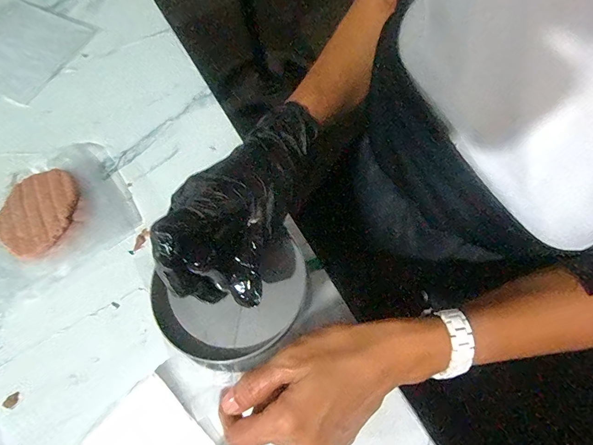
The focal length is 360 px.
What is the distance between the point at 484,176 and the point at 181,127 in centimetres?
30.0

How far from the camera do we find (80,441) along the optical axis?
0.834 ft

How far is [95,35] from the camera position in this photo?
44.4cm

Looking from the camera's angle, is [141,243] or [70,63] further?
[70,63]

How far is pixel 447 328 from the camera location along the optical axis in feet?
0.769

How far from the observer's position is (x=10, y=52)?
0.435 metres

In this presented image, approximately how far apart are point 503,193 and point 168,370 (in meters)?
0.277

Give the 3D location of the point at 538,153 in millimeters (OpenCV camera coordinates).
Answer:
(134, -38, 197)

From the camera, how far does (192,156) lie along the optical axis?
371 millimetres

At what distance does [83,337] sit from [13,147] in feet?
0.732

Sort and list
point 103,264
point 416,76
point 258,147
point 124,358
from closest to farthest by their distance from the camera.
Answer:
point 416,76 → point 258,147 → point 124,358 → point 103,264

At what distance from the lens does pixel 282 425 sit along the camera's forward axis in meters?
0.217

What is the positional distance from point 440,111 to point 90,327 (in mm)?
321

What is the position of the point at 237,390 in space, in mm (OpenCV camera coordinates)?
(-38, 109, 236)

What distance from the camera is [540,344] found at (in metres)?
0.247

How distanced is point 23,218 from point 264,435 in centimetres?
28.4

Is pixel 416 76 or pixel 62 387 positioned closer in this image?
pixel 416 76

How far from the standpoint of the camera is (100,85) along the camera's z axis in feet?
1.359

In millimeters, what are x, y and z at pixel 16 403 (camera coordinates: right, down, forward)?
(-218, 141, 284)

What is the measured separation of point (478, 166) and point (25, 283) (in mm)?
373

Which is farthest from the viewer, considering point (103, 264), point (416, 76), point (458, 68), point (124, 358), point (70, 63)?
point (70, 63)

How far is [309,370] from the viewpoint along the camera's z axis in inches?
8.75

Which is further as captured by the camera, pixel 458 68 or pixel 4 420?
pixel 4 420
